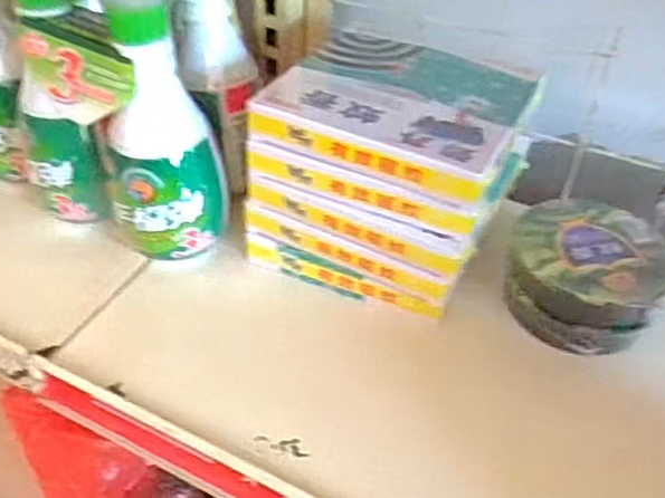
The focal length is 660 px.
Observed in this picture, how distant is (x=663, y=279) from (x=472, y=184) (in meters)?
0.142

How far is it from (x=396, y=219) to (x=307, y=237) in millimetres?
68

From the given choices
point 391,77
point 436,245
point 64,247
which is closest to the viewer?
point 436,245

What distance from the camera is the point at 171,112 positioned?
396mm

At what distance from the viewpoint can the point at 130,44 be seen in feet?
1.218

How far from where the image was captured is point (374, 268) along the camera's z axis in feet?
1.329

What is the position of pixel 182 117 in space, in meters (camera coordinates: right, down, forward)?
(-0.092, -0.081, 0.401)

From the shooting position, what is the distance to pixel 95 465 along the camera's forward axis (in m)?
0.644

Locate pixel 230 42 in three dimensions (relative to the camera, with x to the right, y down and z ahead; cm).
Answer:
(-7.0, -14.2, 45.2)

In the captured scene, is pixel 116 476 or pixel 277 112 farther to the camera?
pixel 116 476

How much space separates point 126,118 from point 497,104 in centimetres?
22.0

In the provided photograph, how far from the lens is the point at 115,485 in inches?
25.51

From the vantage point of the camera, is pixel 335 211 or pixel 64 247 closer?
pixel 335 211

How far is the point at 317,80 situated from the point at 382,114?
0.050 meters

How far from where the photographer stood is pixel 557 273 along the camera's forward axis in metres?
0.387

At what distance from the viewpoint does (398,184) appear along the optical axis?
361mm

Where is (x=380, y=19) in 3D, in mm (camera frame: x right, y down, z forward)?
(39, -187, 535)

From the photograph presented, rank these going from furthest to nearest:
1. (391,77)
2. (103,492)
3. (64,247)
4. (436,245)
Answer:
(103,492), (64,247), (391,77), (436,245)

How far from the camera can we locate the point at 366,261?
16.03 inches

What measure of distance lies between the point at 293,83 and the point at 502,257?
0.176 metres

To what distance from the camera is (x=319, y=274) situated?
43.7 cm

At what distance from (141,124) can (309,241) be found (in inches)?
4.93

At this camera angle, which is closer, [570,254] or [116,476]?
[570,254]
